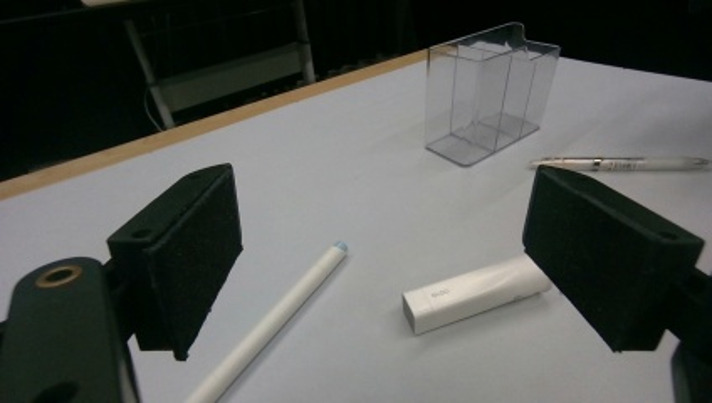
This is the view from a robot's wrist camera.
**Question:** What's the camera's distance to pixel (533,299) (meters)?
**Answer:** 0.228 meters

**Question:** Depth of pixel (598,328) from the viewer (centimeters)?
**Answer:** 8.2 centimeters

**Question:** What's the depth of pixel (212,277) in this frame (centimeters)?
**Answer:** 8.4 centimeters

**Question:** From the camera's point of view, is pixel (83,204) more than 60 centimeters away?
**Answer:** no

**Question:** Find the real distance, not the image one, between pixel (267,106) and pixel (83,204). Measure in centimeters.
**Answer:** 28.4 centimeters

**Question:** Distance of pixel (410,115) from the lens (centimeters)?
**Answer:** 46.2 centimeters

